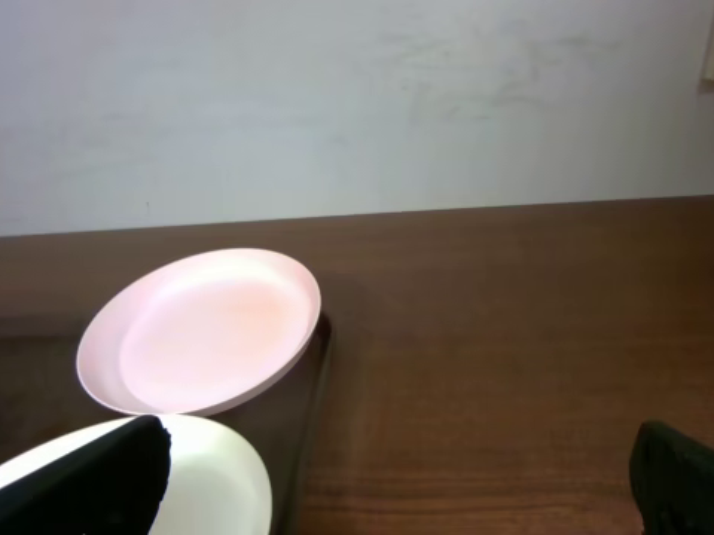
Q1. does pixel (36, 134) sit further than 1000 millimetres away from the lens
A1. No

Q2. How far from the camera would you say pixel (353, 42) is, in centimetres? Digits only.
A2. 53.3

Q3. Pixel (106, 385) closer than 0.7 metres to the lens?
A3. Yes

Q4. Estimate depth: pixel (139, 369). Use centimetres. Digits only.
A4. 38.7

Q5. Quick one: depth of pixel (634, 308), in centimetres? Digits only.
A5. 39.4

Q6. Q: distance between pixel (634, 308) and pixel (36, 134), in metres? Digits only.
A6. 0.694

